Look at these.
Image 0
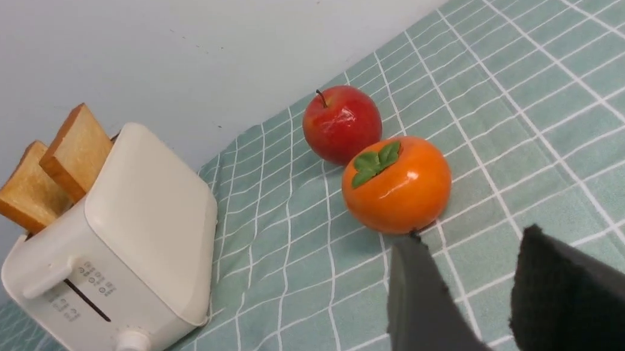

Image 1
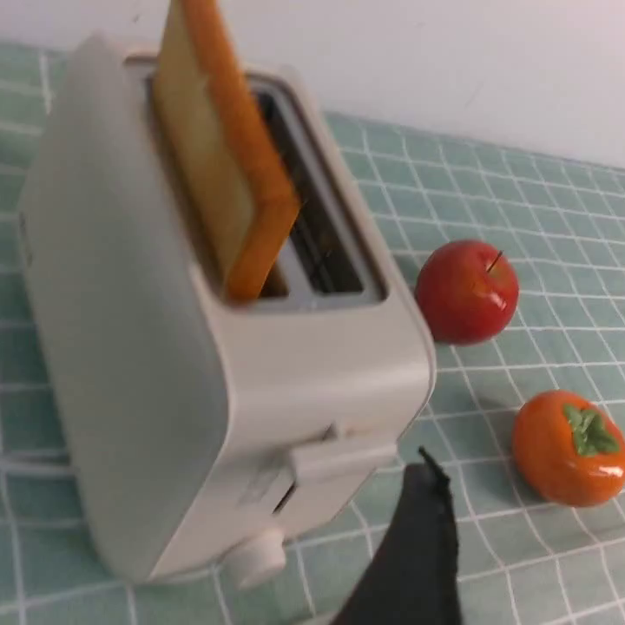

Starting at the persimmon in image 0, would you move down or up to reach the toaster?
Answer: down
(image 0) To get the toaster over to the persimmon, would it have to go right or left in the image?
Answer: right
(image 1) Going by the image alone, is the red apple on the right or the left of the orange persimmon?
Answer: left
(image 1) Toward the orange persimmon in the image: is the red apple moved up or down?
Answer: down
